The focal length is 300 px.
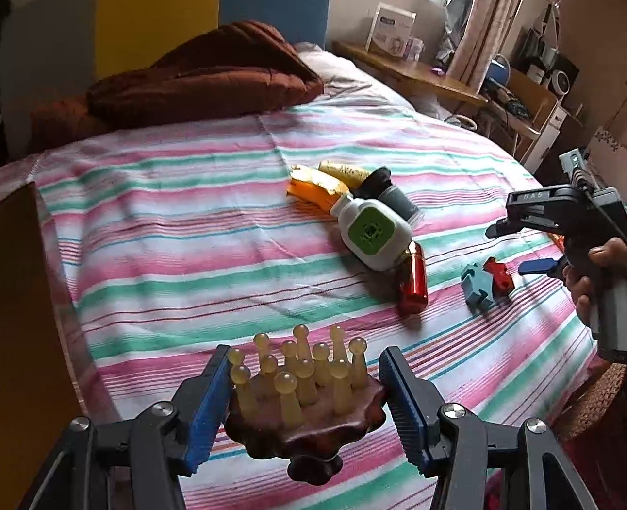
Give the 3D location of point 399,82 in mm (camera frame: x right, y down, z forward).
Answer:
(290, -582, 854)

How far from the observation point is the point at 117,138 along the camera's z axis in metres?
0.332

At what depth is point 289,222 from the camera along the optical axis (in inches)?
11.33

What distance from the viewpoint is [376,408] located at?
8.6 cm

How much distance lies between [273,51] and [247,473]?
1.902 ft

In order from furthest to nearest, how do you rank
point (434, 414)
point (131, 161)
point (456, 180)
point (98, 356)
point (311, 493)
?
1. point (456, 180)
2. point (131, 161)
3. point (98, 356)
4. point (311, 493)
5. point (434, 414)

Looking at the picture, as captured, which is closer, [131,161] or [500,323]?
[500,323]

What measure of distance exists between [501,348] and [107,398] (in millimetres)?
328

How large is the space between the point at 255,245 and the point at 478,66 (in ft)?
5.670

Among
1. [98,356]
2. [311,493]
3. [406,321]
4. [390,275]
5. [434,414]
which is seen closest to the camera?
[434,414]

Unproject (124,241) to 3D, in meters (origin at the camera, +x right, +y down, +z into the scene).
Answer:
(-0.164, -0.014, 0.222)

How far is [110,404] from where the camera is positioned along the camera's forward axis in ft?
0.458

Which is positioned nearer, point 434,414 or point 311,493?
point 434,414

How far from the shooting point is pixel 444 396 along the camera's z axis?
0.195 metres

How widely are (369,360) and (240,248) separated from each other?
141 millimetres

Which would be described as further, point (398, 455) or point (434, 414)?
point (398, 455)

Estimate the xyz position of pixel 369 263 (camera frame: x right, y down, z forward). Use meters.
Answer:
(0.049, 0.007, 0.257)

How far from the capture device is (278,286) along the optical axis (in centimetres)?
23.5

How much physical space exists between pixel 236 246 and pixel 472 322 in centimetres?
23.0

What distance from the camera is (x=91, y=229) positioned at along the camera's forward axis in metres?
0.230

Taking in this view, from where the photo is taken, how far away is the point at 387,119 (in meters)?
0.531

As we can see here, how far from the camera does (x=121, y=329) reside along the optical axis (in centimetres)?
17.4

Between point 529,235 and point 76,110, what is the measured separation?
2.434 ft
